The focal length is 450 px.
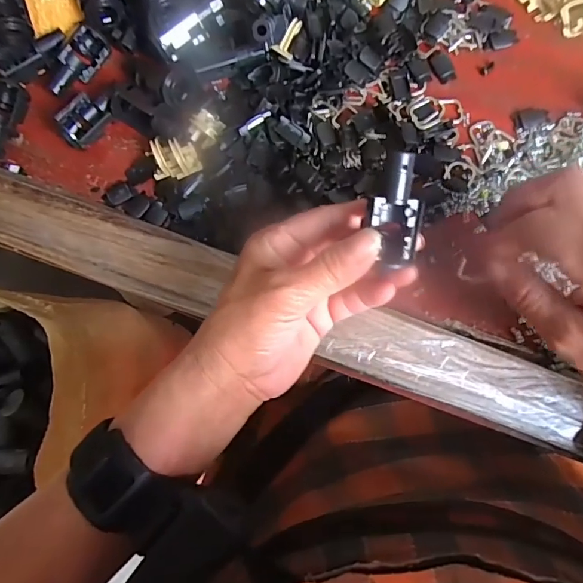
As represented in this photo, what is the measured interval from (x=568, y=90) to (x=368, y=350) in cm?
23.3

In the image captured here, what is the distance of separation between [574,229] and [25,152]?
0.351m

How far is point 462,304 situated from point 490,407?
66 millimetres

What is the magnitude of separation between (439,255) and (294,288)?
139mm

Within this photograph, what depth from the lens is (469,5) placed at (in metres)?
0.324

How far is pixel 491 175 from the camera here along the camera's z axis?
11.72 inches

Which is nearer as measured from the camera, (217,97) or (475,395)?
(475,395)

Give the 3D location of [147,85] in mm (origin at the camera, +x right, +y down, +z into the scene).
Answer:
(-98, -140, 303)

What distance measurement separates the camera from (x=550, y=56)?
0.318 metres

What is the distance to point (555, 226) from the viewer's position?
197 mm

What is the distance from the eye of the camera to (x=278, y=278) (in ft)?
0.659

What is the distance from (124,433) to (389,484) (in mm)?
168

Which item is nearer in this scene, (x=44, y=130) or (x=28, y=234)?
(x=28, y=234)

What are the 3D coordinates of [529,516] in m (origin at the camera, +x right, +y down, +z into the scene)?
(0.139, 0.131, 0.260)

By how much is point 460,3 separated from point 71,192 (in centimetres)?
30.8

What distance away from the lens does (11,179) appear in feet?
1.005

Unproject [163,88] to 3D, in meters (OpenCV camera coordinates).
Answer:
(-0.085, -0.135, 0.296)

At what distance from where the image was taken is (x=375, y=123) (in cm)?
31.0

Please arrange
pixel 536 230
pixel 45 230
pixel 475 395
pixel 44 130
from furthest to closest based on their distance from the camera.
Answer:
pixel 44 130
pixel 45 230
pixel 475 395
pixel 536 230

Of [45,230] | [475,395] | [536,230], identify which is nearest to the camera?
[536,230]

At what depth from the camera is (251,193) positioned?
29.4 cm

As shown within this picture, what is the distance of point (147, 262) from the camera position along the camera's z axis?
0.288 metres

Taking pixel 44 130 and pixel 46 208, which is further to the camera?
pixel 44 130
